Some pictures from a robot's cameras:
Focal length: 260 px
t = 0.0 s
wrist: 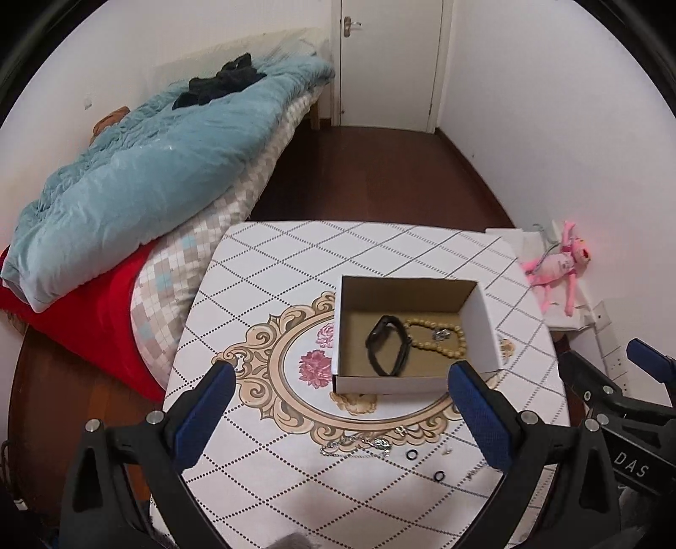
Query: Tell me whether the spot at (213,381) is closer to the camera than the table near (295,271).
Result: yes
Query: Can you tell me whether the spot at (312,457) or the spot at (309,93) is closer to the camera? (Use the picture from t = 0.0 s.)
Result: the spot at (312,457)
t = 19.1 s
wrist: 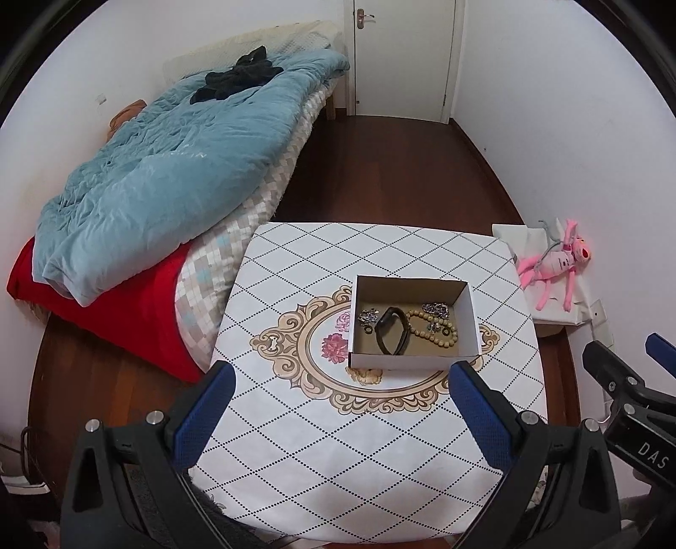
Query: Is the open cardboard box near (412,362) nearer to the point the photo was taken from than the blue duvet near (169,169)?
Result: yes
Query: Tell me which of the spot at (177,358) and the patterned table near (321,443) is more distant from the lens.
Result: the spot at (177,358)
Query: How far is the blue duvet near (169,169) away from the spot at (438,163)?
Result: 1552 millimetres
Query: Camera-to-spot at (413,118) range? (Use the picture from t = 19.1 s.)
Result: 1897 millimetres
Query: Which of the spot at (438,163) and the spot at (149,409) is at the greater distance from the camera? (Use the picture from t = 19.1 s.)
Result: the spot at (438,163)
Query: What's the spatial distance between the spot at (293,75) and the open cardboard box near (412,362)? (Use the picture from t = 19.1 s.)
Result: 1281 millimetres
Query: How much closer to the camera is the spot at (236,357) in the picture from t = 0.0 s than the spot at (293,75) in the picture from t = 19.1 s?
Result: 610 millimetres
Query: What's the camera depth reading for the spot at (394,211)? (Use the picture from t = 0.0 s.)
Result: 1196 millimetres
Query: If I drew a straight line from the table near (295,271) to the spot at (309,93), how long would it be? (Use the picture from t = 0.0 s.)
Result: 1320 millimetres
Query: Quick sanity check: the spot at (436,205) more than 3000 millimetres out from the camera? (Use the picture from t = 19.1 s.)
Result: no
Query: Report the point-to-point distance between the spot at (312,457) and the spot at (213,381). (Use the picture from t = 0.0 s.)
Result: 203 millimetres
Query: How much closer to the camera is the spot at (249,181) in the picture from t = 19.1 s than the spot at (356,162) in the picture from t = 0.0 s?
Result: 980 millimetres
